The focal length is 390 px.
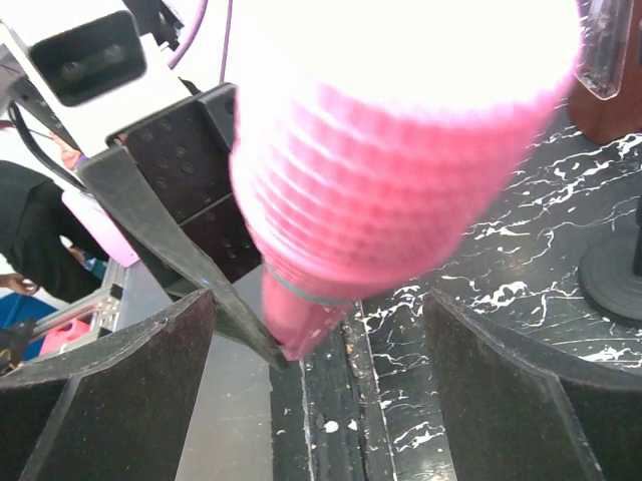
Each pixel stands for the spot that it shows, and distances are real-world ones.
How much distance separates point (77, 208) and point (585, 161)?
2.918 ft

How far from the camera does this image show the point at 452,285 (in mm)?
500

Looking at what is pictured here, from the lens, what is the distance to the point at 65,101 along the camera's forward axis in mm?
169

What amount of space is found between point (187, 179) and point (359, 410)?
382 mm

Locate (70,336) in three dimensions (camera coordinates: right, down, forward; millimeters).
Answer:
(-551, 201, 855)

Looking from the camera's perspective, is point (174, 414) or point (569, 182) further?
point (569, 182)

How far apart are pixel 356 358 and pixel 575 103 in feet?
1.477

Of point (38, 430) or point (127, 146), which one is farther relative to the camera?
point (127, 146)

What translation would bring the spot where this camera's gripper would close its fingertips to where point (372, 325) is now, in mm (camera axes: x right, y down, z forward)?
(69, 87, 374)

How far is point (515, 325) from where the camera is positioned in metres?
0.438

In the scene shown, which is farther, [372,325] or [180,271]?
[372,325]

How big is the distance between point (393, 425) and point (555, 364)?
16.12 inches

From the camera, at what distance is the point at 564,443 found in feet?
0.208

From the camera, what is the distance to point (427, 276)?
0.523 meters

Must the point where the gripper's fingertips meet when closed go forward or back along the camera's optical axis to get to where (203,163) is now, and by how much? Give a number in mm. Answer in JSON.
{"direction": "forward", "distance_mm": 50}

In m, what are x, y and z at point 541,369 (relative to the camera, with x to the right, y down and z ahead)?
(0.042, 0.024, 0.074)

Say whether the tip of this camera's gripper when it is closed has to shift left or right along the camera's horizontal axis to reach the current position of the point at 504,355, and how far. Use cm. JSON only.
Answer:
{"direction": "right", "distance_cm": 4.1}

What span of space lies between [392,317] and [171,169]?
15.28 inches

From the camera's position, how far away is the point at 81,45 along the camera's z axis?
5.94 inches

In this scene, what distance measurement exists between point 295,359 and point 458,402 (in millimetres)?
87

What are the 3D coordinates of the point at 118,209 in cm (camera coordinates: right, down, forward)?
(-8.6, -1.5, 16.7)

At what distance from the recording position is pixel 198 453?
1.795 feet

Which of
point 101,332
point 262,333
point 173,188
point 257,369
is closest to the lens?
point 262,333

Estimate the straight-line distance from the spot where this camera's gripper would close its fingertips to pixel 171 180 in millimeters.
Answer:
99

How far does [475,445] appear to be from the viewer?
9.8 centimetres

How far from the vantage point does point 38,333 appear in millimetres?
921

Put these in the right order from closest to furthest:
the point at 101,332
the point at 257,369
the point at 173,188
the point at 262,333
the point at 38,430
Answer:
1. the point at 38,430
2. the point at 262,333
3. the point at 173,188
4. the point at 257,369
5. the point at 101,332
